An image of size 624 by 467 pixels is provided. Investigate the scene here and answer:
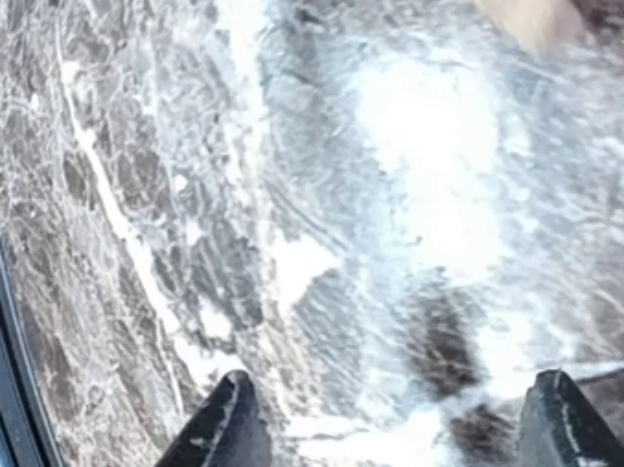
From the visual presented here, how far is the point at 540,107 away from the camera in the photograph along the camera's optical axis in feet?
0.30

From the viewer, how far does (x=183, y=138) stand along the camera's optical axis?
0.14 m

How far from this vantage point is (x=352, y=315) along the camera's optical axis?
0.12m

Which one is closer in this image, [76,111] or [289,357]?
[289,357]

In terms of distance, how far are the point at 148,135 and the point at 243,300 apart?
0.150 feet

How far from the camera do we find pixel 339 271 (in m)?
0.12

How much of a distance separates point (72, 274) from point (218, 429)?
122 millimetres

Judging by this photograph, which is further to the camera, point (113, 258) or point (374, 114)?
point (113, 258)

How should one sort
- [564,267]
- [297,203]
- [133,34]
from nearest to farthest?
[564,267] → [297,203] → [133,34]

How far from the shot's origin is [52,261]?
18.0 centimetres

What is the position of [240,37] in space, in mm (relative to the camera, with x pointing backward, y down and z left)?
(-124, -40, 15)

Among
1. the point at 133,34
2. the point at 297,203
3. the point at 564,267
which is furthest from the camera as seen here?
the point at 133,34

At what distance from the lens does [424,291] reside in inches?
4.23

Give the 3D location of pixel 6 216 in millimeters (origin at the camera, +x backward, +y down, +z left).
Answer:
(-195, -4, 102)

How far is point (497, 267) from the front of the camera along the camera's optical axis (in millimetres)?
99

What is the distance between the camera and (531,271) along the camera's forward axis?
95 mm

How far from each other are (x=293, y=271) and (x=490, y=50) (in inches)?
2.23

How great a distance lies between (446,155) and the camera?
101 millimetres

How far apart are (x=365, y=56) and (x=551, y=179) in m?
0.04

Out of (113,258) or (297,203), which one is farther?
(113,258)

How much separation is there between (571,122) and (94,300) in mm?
132

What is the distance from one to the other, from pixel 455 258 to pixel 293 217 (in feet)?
0.11

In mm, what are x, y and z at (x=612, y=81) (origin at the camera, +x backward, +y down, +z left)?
(-84, -22, -44)
